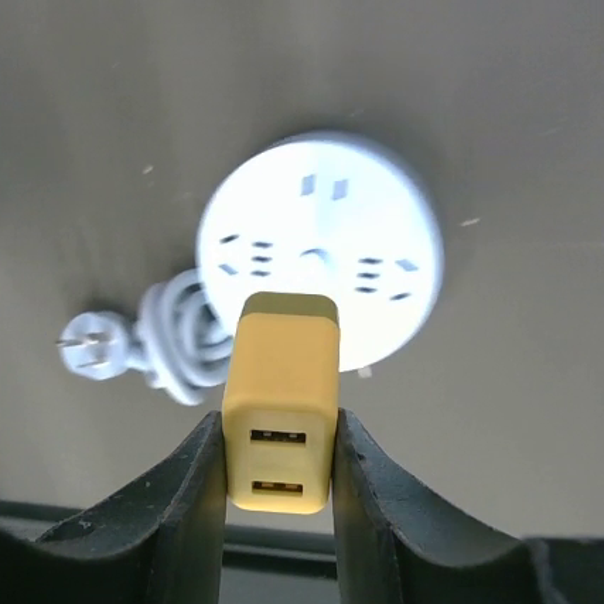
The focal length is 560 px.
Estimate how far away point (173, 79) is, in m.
0.240
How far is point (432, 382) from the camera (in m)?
0.280
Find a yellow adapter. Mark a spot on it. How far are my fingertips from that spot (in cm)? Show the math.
Where the fingertips would meet: at (281, 419), depth ≈ 14.9 cm
Yellow adapter: at (282, 396), depth ≈ 12.4 cm
Ahead = object depth - fingertip depth = 12.4 - 14.9 = -2.5 cm
Right of the fingertips ≈ 0.1 cm
Down from the fingertips ≈ -0.8 cm
Straight-line distance = √(ahead² + right² + down²) = √((-2.5)² + 0.1² + (-0.8)²) = 2.6 cm
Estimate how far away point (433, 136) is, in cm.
22.7
